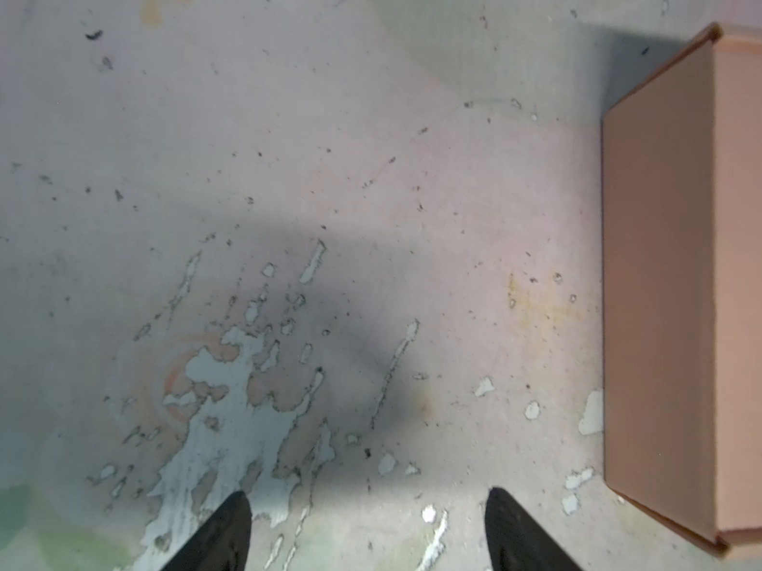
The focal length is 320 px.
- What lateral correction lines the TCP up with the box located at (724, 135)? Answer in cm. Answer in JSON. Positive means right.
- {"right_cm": 11.6}
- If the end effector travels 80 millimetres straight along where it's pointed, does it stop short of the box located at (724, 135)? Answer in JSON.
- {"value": false}
